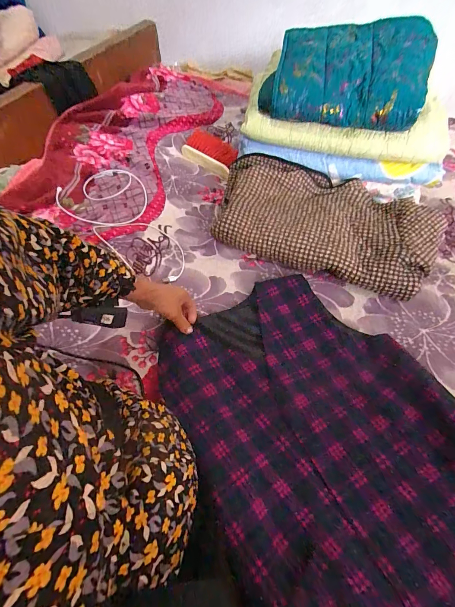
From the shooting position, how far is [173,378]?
51.0 cm

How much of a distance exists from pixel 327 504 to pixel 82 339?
48.2 centimetres

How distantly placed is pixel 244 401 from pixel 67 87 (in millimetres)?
1047

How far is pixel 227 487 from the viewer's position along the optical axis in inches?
15.65

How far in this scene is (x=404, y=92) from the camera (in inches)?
25.01

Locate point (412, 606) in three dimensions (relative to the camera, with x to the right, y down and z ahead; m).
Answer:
(0.211, 0.347, 0.350)

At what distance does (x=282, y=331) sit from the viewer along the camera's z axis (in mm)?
592

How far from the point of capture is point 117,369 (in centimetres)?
54.0

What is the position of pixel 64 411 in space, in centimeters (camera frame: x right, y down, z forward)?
(-10.3, 6.8, 19.2)

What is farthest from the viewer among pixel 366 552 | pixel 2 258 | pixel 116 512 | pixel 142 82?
pixel 142 82

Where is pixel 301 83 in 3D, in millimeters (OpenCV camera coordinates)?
(162, -479, 665)

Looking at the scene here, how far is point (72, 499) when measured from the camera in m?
0.17

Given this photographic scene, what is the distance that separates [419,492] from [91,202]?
87.0 centimetres

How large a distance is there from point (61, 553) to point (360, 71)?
0.88 meters

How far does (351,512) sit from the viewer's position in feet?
1.34

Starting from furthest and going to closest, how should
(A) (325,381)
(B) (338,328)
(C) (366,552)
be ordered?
(B) (338,328)
(A) (325,381)
(C) (366,552)

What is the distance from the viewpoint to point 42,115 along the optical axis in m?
0.90

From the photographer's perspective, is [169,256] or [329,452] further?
[169,256]

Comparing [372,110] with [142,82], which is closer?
[372,110]

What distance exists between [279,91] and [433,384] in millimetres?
667

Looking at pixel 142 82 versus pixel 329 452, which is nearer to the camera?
pixel 329 452

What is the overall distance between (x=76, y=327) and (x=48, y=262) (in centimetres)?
32.7

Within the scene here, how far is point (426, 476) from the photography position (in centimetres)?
42.9
